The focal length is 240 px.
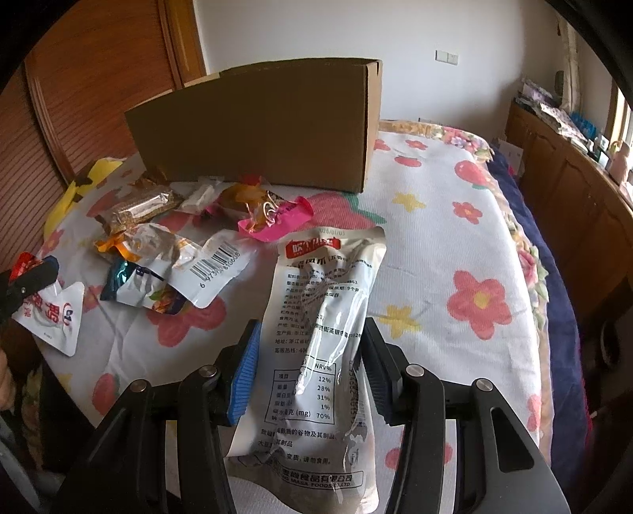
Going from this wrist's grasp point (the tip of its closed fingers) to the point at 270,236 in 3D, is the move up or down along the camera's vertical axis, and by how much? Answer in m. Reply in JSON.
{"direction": "up", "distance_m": 0.056}

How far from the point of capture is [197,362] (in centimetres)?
12.9

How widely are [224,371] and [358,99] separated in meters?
0.193

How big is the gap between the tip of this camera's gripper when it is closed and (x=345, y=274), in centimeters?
3.5

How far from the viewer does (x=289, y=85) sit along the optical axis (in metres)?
0.157

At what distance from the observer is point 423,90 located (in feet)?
4.319

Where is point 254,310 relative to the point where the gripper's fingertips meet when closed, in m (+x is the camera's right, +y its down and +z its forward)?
(-0.037, -0.006, 0.023)

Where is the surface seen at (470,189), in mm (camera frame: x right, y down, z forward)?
(187, -85, 232)

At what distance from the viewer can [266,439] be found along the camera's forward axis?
0.076 meters

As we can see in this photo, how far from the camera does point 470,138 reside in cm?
85.4

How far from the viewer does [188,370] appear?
0.126 m

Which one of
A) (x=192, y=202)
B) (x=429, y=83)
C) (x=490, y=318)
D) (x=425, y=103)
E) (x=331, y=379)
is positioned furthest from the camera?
(x=425, y=103)

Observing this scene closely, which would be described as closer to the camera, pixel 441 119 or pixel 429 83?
pixel 429 83

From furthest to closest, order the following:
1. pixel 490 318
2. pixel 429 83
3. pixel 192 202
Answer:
pixel 429 83 → pixel 192 202 → pixel 490 318

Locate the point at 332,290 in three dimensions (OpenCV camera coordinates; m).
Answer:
(0.011, 0.014, 0.119)

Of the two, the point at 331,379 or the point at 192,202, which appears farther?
the point at 192,202

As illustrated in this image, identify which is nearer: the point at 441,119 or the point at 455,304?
the point at 455,304

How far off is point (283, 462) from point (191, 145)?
0.289m

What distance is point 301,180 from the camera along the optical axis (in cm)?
23.2

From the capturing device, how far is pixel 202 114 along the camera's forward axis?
19.4 centimetres

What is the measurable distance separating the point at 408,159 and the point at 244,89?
0.212 metres

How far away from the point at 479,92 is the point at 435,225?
1914 mm

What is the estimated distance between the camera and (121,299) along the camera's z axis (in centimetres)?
15.4

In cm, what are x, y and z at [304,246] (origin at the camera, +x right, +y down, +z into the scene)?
(-0.4, -1.0, 15.3)

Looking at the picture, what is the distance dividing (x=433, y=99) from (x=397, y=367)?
198.2 cm

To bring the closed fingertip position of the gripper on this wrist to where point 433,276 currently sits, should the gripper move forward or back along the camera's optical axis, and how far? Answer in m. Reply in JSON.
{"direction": "forward", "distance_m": 0.030}

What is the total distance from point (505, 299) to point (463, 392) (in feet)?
0.404
